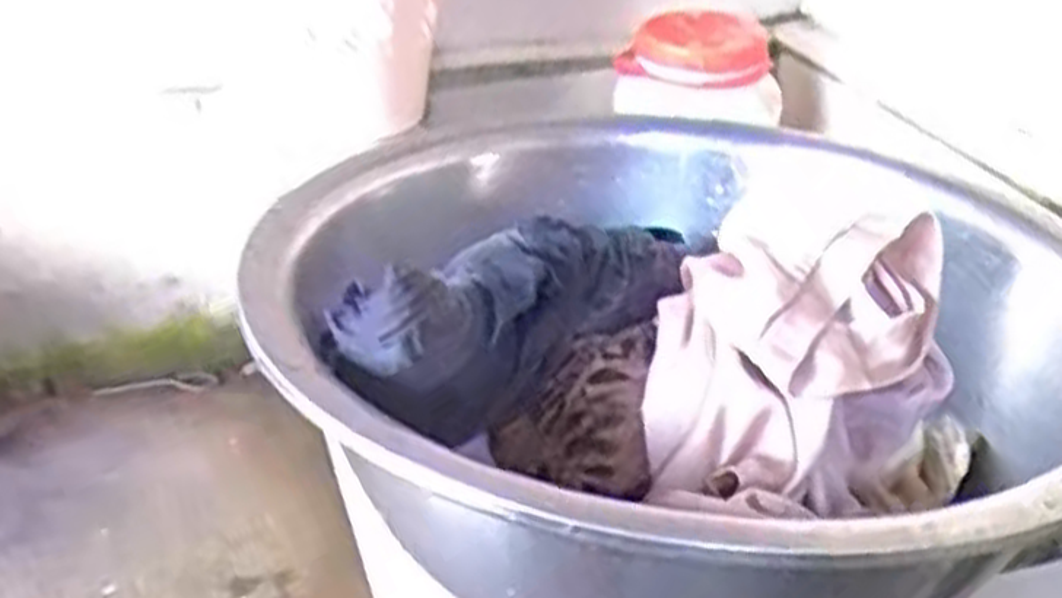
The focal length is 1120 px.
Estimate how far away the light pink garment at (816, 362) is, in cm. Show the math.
Edge pixels: (648, 372), (952, 372)
Real size: about 14.6 cm
Size in pixels = 952 - 648 = 304 px
Distance = focal length * real size / size in pixels = 1120 * 14.6 / 304 = 53.8 cm
